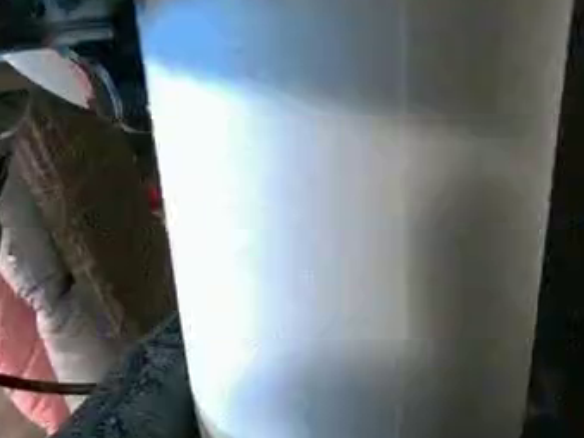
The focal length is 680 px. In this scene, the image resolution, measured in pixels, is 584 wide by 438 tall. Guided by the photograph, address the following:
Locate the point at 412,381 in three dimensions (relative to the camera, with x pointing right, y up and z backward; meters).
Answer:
(0.012, -0.017, -0.068)

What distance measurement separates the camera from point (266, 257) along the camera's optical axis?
6.6cm

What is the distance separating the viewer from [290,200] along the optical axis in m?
0.064

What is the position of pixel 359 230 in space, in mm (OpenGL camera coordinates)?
(6, -1, -63)

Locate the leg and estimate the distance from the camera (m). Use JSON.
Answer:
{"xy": [355, 304], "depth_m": 0.065}

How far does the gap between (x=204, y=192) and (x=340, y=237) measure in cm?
1.5

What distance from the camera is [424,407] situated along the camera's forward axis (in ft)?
0.226

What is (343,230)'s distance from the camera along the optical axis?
0.063 meters

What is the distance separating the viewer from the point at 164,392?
8.1 centimetres

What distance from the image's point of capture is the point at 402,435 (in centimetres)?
6.9

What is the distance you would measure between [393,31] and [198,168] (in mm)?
23

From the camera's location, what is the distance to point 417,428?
69 millimetres

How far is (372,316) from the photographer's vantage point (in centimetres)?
6.5
